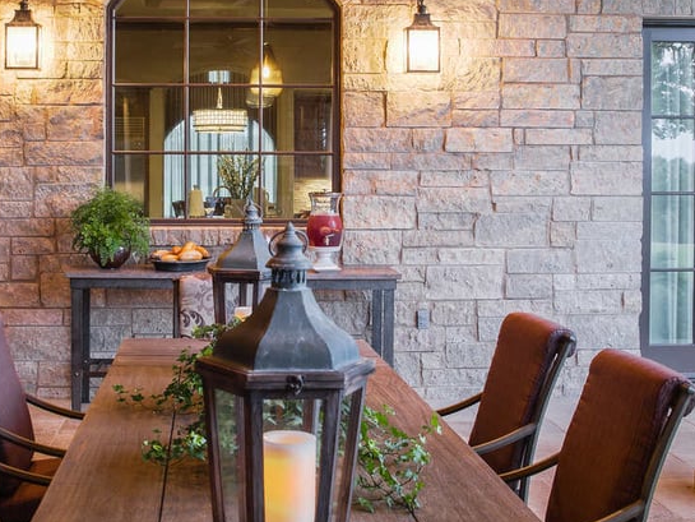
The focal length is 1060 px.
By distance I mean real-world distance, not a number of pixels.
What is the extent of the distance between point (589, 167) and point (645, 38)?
84cm

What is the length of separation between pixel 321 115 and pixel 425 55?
64 cm

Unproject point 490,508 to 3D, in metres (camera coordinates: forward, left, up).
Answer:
(1.77, -0.23, -0.40)

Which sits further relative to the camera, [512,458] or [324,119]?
[324,119]

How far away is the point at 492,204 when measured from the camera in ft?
18.6

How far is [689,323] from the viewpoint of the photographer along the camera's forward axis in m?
6.10

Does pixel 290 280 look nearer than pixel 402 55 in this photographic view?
Yes

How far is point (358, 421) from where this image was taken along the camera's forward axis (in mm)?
1360

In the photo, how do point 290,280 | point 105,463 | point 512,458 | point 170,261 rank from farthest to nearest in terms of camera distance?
1. point 170,261
2. point 512,458
3. point 105,463
4. point 290,280

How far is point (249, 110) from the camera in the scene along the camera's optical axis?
5.60 m

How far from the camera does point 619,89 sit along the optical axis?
574 centimetres

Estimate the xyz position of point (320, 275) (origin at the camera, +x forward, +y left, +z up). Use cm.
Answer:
(503, 13, -6)

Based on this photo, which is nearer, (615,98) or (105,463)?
(105,463)

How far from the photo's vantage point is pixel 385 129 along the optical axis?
18.3 feet

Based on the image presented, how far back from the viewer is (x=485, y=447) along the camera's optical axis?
2465mm

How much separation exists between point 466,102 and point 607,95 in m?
0.76

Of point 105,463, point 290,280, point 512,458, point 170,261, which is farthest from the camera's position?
point 170,261

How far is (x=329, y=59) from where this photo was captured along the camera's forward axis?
5.64m

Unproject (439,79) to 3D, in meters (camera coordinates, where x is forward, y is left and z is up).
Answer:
(5.58, -0.48, 0.95)

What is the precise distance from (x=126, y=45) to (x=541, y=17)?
2.21 metres

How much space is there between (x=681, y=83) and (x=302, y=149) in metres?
2.15

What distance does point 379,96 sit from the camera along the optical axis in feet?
18.2

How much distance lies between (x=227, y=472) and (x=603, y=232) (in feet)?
15.3
